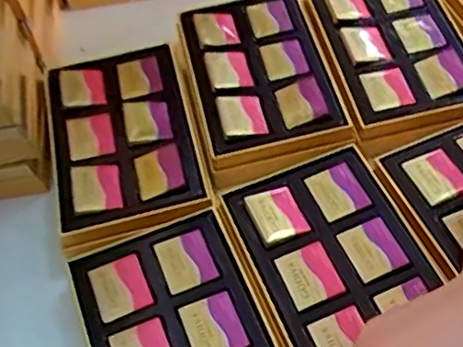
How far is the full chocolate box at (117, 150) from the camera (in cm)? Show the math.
Endpoints: (99, 60), (135, 216)
Actual size ≈ 11.6 cm
Size in pixels = √((135 - 99)² + (216 - 60)²) = 160 px
Focal length ≈ 640 px
Depth = focal length · actual size / size in pixels = 640 · 11.6 / 160 = 46.4 cm
